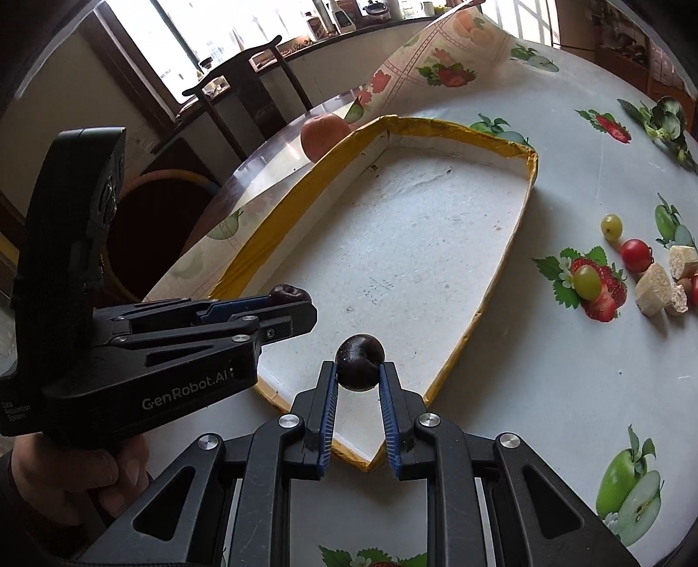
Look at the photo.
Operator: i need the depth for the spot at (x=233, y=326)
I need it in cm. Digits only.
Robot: 10.4
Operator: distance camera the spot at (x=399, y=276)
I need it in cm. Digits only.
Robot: 20.9
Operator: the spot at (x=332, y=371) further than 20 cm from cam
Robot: no
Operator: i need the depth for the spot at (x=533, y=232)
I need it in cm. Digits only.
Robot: 19.1
